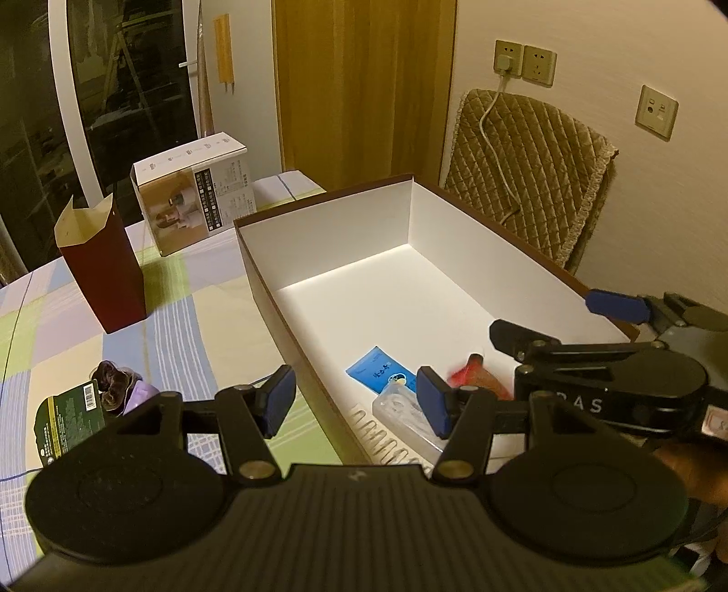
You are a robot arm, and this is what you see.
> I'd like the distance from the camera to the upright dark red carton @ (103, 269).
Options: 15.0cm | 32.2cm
32.2cm
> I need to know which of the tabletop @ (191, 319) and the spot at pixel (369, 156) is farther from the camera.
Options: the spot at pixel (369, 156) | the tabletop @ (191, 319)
the spot at pixel (369, 156)
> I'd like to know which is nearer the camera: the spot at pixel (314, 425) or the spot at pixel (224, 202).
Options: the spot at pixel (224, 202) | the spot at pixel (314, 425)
the spot at pixel (314, 425)
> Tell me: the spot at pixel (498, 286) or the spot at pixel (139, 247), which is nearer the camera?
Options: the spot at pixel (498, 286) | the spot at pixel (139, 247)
the spot at pixel (498, 286)
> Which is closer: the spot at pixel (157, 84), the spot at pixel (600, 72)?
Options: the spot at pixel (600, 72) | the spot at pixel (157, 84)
the spot at pixel (600, 72)
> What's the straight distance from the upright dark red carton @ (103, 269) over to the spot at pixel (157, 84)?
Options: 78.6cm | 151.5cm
151.5cm
